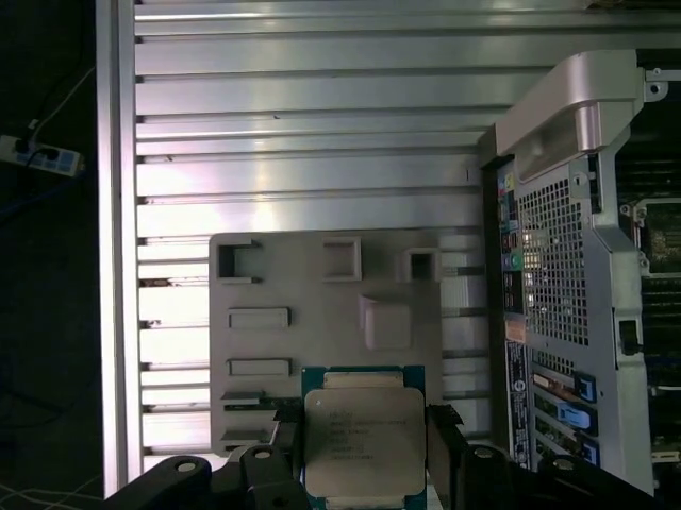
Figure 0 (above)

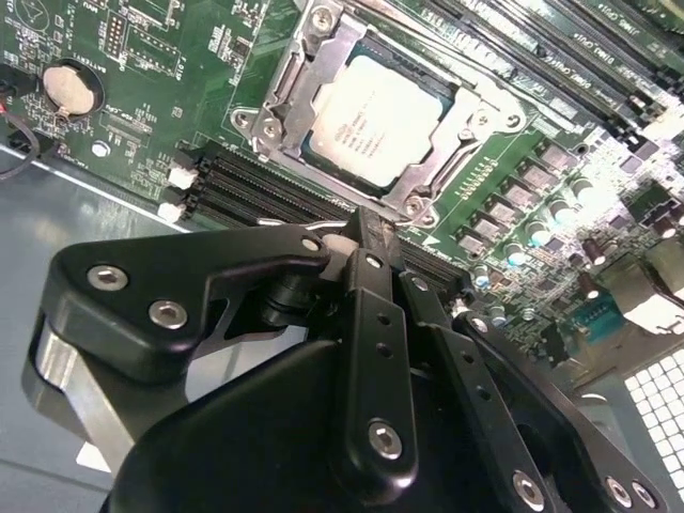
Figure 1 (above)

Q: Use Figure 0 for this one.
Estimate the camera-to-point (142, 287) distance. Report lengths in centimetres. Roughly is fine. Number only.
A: 40
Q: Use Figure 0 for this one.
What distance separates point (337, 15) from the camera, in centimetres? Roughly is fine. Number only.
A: 41
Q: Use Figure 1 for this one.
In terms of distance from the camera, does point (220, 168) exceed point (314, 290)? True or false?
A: True.
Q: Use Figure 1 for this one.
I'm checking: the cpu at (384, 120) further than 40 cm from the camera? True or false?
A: False.
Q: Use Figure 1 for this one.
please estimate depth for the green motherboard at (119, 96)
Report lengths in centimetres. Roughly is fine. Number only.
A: 18
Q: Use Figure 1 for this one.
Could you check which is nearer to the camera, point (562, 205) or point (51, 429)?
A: point (51, 429)
